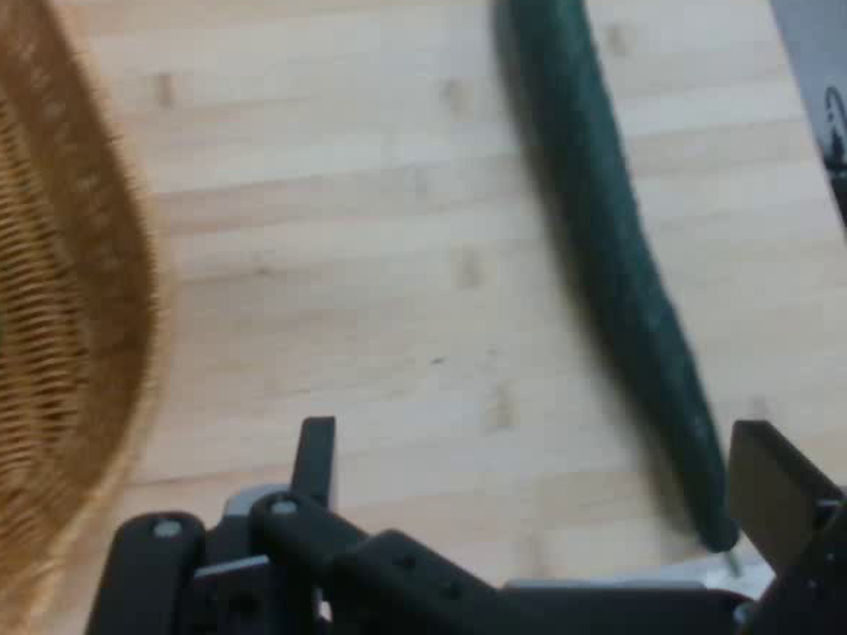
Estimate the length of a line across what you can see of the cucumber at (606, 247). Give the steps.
Actual size ≈ 3.5 cm
Endpoints: (576, 257), (643, 237)
Apparent size = √((643 − 576)² + (257 − 237)²) = 70 px
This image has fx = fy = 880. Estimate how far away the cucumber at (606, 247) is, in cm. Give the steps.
Distance = focal length × actual size / apparent size = 880 × 3.5 / 70 = 44.0 cm
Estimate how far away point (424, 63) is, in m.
0.482
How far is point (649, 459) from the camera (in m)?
0.421
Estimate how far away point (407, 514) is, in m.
0.408
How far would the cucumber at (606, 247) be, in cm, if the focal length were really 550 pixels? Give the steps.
Distance = focal length × actual size / apparent size = 550 × 3.5 / 70 = 27.5 cm
